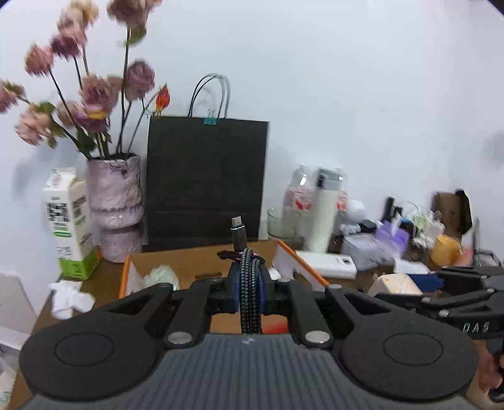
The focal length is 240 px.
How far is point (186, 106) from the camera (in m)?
0.51
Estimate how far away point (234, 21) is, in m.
0.46
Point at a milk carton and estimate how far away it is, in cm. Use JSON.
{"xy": [65, 194], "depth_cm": 33.9}
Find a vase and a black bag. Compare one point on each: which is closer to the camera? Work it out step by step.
Vase: pixel (114, 188), depth ≈ 42.2 cm
Black bag: pixel (205, 172), depth ≈ 48.5 cm
Compare the depths: 42.2 < 48.5
Closer to the camera: vase
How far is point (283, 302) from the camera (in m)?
0.10
